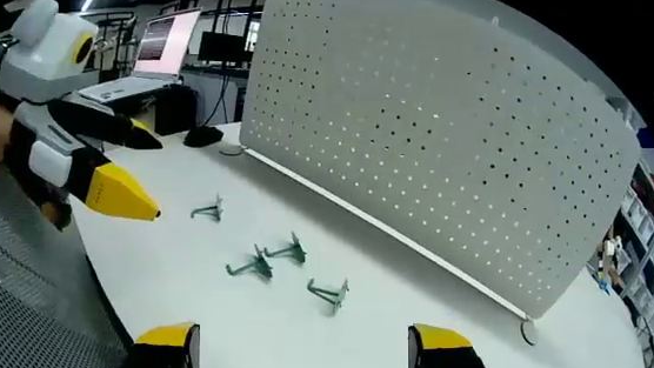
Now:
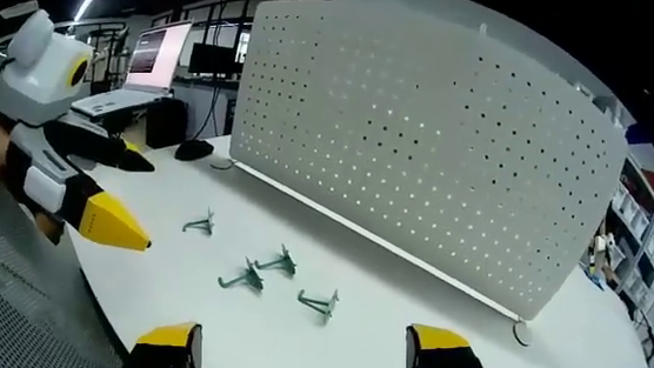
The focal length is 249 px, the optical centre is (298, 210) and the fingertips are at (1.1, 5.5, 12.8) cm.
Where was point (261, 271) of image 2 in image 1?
[271, 258]
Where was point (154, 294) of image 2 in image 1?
[161, 281]
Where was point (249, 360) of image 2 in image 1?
[256, 350]
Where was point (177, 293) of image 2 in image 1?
[184, 280]
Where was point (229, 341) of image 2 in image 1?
[236, 330]
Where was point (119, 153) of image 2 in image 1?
[126, 131]
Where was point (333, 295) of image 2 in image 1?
[343, 285]
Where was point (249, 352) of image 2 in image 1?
[257, 341]
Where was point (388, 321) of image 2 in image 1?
[396, 314]
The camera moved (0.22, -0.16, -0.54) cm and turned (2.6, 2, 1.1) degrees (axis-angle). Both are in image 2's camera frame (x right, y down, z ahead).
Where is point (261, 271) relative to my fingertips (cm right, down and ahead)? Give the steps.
Same point in image 1: (271, 258)
Lens distortion: small
Without the rotation = (271, 258) rotated by (-2.6, -2, -1.1) degrees = (263, 271)
Parallax in x = 263 - 261 = 2 px, too small to triangulate
Depth ~ 29.7 cm
Right of the camera ~ -4.5 cm
Down from the camera ~ 7.4 cm
From the fingertips = (right, down, depth) - fingertips = (-4.5, 7.4, 29.7) - (1.1, 5.5, 12.8) = (-5.6, 1.9, 16.9) cm
Between the fingers? no
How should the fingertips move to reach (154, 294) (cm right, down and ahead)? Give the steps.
Same point in image 1: (161, 281)
Lens distortion: too large to triangulate
Depth ~ 22.4 cm
Right of the camera ~ -15.5 cm
Down from the camera ~ 9.0 cm
From the fingertips = (right, down, depth) - fingertips = (-15.5, 9.0, 22.4) - (1.1, 5.5, 12.8) = (-16.6, 3.5, 9.6) cm
Between the fingers? no
